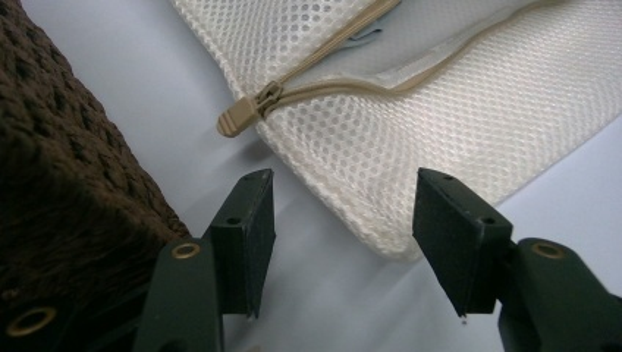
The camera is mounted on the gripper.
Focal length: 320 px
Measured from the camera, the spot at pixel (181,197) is 125 mm away.
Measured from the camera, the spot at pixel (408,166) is 112 mm away.
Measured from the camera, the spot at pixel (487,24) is 161 mm away.
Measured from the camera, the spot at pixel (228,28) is 130 mm away.
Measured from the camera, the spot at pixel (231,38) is 127 mm away.
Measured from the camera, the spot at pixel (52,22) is 170 mm away.
